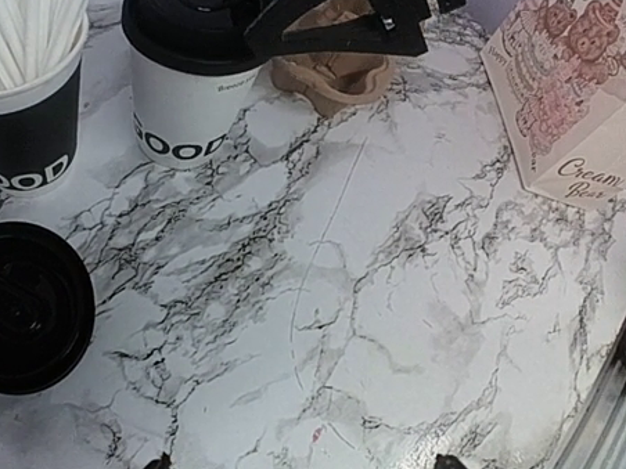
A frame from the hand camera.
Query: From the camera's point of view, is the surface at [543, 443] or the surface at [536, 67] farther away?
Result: the surface at [536, 67]
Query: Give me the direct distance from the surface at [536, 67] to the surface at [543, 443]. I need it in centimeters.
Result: 35.1cm
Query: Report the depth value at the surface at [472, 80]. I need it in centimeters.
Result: 48.9cm
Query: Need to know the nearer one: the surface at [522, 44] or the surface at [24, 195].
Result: the surface at [24, 195]
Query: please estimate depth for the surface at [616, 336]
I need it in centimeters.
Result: 38.7cm
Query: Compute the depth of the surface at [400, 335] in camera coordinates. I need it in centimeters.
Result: 30.6cm
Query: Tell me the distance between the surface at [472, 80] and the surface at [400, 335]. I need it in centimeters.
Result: 32.6cm
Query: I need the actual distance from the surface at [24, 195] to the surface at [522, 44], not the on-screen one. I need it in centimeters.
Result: 48.3cm
